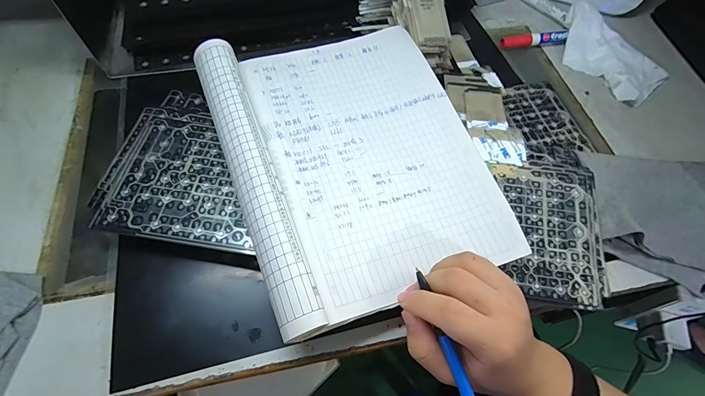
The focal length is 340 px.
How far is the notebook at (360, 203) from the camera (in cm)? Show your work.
Opposite edges: (214, 38), (324, 332)
Real span ≈ 29.4 cm
Span in the image = √((324 - 214)² + (332 - 38)²) = 314 px
Distance from the camera = focal length × real span / span in the image = 340 × 29.4 / 314 = 31.8 cm
